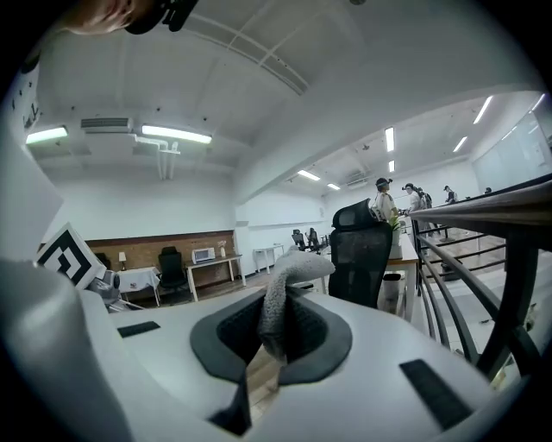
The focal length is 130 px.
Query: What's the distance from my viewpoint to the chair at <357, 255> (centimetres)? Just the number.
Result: 69.2
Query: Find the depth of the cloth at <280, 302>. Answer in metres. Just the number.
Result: 0.085
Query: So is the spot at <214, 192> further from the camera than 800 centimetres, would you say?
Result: No
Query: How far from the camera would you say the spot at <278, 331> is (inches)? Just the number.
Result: 3.2
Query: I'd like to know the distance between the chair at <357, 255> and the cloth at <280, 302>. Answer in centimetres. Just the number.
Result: 78.3
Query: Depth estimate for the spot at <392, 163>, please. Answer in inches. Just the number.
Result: 141.1
